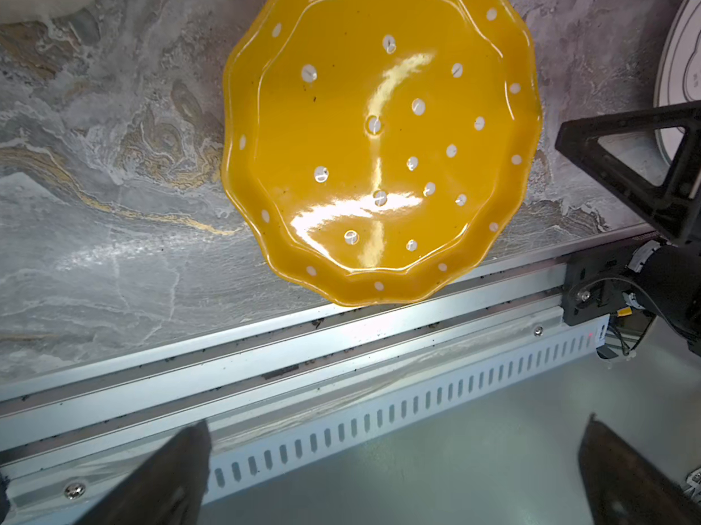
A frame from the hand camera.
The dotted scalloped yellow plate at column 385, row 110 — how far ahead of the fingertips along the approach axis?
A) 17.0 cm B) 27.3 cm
A) 17.0 cm
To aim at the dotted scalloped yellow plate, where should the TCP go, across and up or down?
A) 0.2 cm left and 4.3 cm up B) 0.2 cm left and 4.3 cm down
A) 0.2 cm left and 4.3 cm up
